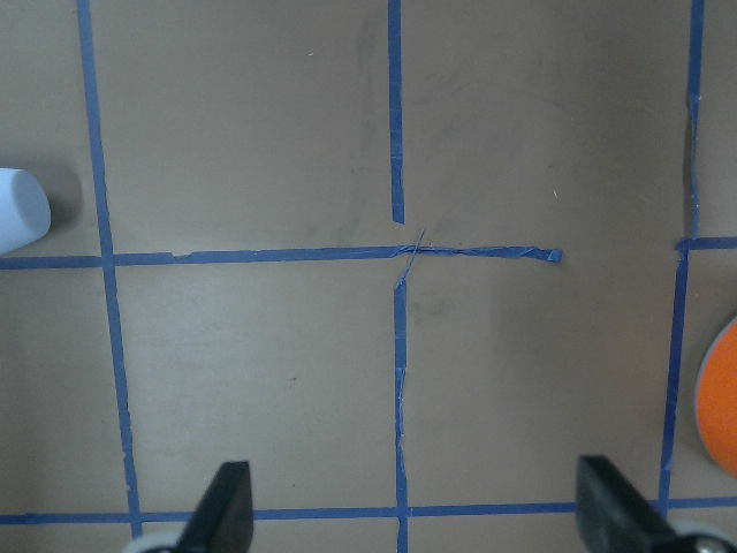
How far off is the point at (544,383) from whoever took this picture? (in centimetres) 46.1 cm
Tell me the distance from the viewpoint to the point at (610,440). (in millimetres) 470 mm
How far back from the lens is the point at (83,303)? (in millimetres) 451 mm
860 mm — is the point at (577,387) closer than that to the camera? yep
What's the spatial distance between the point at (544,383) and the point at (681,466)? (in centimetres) 14.9 cm
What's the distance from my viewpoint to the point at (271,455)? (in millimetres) 472 mm
